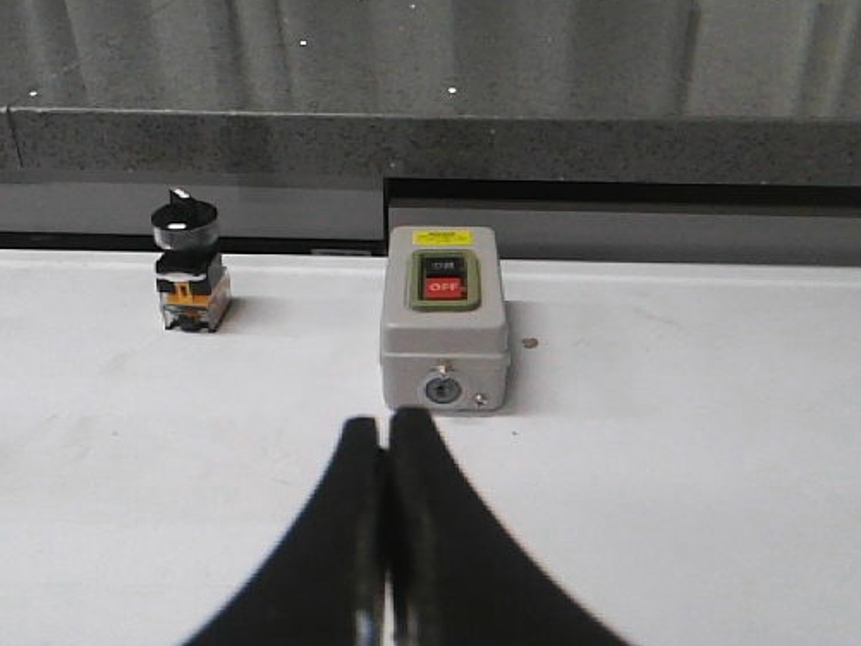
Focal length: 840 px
- Before I do anything, I need to know how wide the grey switch box is.
- Something like 0.056 meters.
